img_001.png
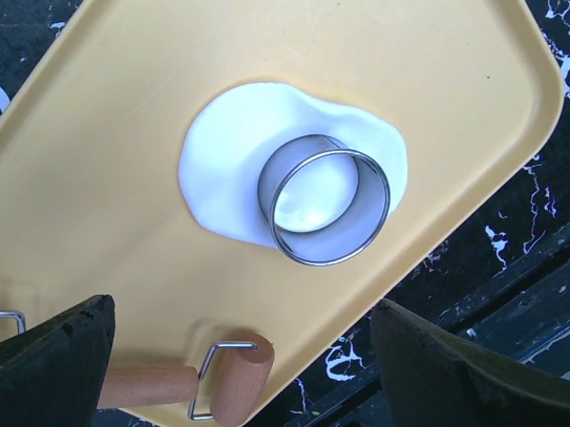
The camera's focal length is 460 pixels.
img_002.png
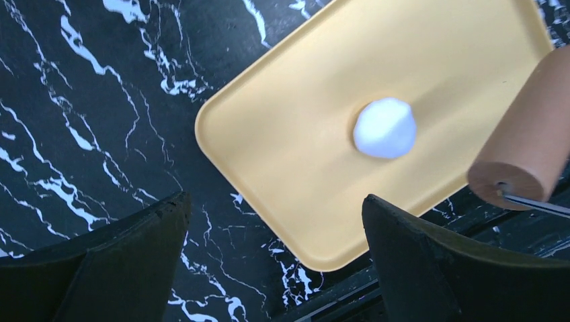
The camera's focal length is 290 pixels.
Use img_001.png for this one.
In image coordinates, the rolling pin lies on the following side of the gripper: left.
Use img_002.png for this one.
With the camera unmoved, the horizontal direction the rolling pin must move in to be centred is left.
